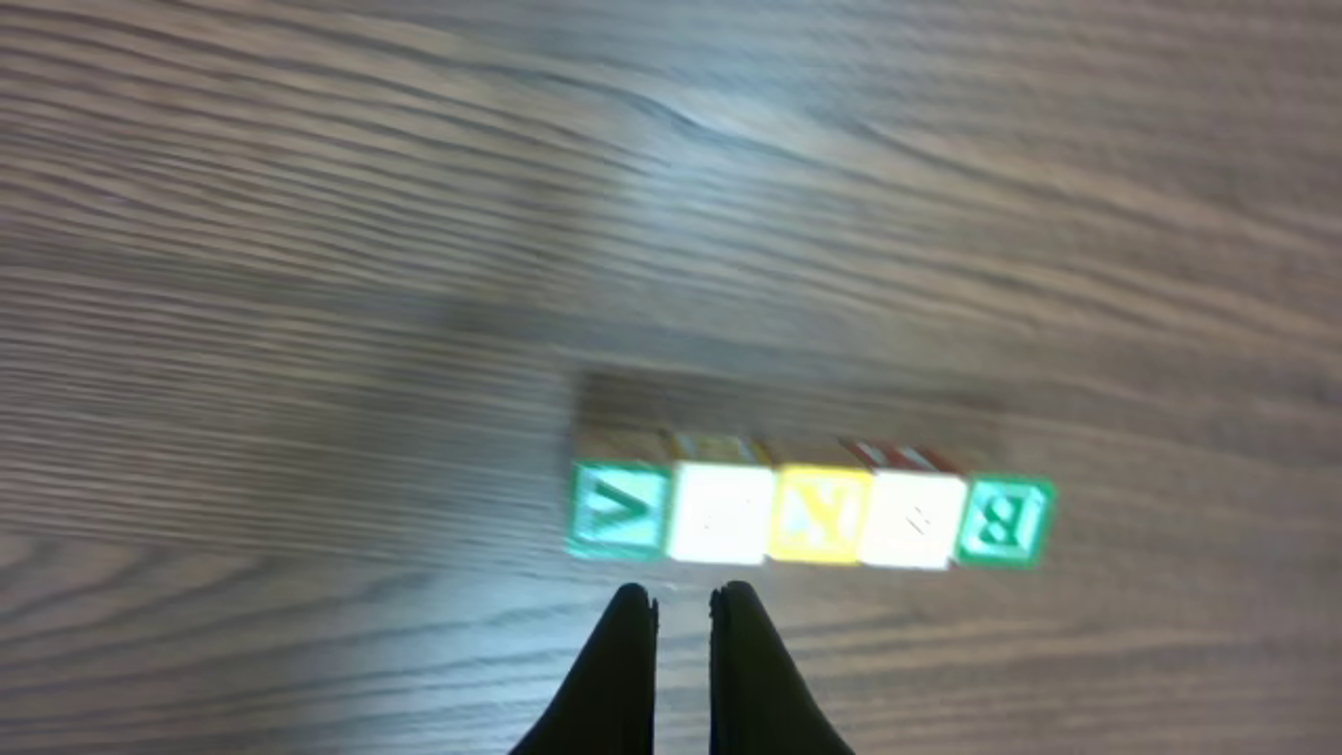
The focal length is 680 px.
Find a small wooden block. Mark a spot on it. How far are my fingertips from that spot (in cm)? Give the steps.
Where the fingertips would meet: pixel (667, 620), depth ≈ 9.5 cm
Small wooden block: pixel (724, 491), depth ≈ 19.9 cm
Ahead = object depth − fingertip depth = 19.9 − 9.5 = 10.4 cm
Right of the fingertips ≈ 1.6 cm
Down from the fingertips ≈ -0.1 cm
Total distance = √(ahead² + right² + down²) = √(10.4² + 1.6² + (-0.1)²) = 10.5 cm
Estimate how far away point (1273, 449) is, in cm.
25.7
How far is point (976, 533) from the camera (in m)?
0.213
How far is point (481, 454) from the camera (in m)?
0.217
